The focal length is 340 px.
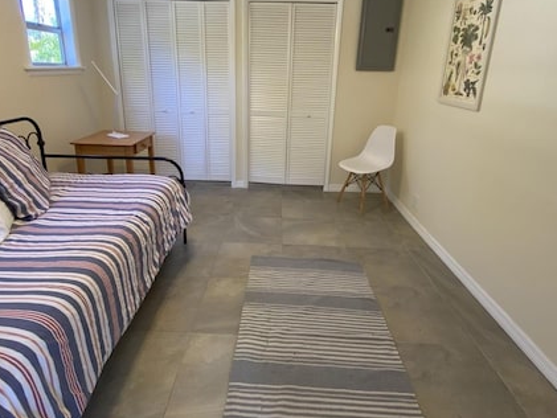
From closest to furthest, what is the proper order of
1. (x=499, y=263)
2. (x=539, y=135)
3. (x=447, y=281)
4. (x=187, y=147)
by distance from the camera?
(x=539, y=135), (x=499, y=263), (x=447, y=281), (x=187, y=147)

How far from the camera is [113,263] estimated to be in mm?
1577

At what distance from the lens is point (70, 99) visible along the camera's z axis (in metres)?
3.17

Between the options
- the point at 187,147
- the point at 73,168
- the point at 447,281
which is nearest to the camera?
the point at 447,281

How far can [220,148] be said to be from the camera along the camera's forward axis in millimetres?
4020

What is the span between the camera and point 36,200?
1.90m

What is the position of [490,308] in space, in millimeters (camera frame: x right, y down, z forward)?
(1307, 599, 2243)

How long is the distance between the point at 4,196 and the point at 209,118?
7.86 feet

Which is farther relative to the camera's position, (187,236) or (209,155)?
(209,155)

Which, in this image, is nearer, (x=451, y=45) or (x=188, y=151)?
(x=451, y=45)

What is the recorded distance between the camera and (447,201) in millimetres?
2720

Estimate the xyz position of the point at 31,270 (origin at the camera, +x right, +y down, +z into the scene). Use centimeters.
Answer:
(-100, 24, 140)

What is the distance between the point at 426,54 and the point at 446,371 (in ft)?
8.39

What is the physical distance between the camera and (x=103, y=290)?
1.49 meters

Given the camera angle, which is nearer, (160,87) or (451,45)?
(451,45)

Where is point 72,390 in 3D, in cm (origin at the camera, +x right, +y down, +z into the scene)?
(-73, 63, 128)

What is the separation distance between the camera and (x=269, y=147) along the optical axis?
4020mm

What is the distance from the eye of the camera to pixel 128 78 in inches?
144

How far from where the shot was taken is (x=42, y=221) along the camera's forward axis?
1.82 meters

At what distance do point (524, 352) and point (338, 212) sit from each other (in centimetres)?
191

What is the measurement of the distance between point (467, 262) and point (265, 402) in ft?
5.56

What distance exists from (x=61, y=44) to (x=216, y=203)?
215 cm

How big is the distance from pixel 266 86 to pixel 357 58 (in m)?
1.03
